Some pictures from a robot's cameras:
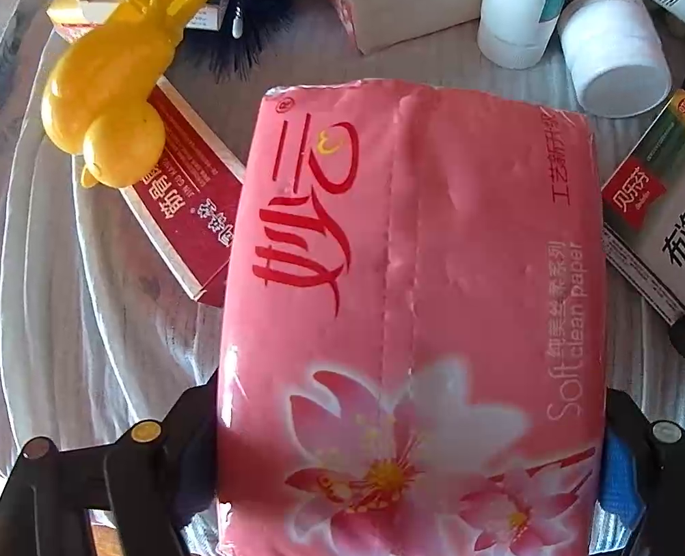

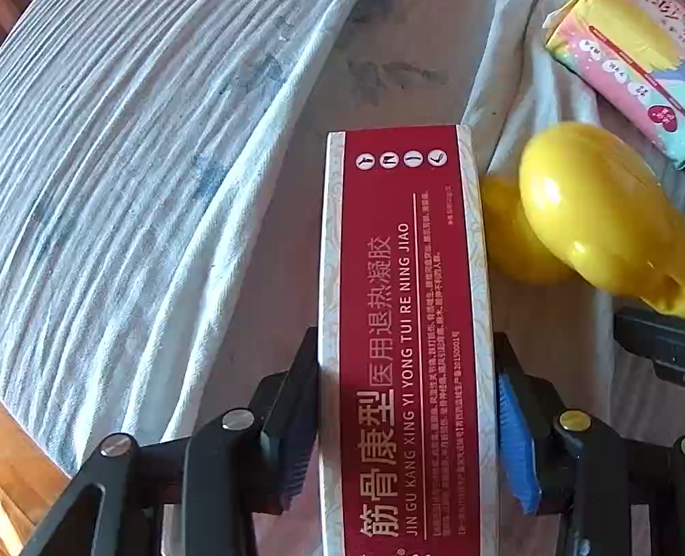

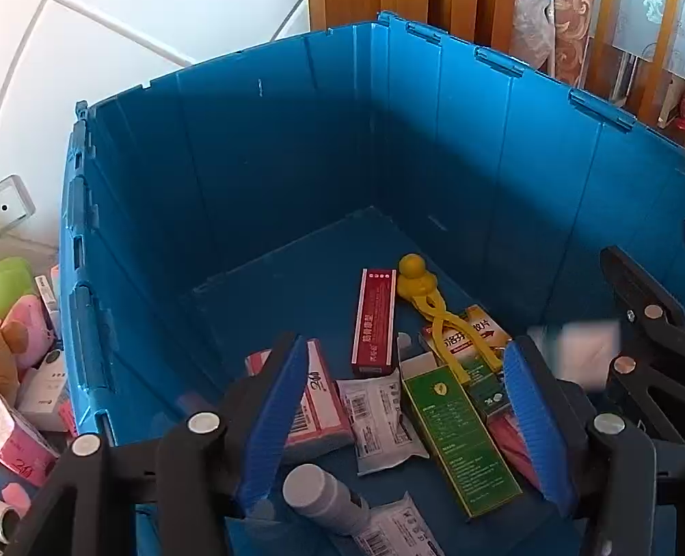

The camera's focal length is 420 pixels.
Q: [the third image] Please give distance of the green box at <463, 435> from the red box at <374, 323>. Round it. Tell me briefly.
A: The distance is about 17 cm.
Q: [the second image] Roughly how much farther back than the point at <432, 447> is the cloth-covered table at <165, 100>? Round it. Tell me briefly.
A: by 7 cm
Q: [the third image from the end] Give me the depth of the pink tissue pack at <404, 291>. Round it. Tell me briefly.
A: 8 cm.
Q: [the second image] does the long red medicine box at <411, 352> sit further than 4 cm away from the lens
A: Yep.
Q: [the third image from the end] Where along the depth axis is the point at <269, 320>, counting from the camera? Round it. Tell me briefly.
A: Maybe 8 cm.
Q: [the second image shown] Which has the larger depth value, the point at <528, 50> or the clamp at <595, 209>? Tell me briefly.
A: The point at <528, 50> is the more distant one.
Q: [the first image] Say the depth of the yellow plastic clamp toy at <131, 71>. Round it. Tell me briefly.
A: Depth: 13 cm.
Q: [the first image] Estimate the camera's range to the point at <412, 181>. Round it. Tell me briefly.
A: Depth: 8 cm.
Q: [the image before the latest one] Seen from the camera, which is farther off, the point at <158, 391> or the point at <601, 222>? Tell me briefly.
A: My answer is the point at <158, 391>.
